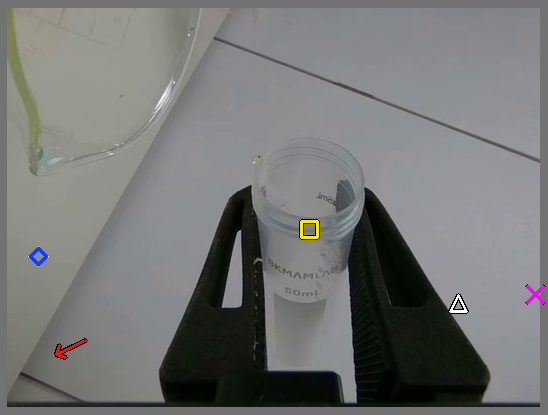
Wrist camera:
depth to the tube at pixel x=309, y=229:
0.137 meters
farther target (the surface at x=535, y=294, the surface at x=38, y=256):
the surface at x=535, y=294
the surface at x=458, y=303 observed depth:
0.347 meters
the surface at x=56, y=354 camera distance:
0.320 meters
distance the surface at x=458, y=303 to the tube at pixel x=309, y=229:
0.281 meters
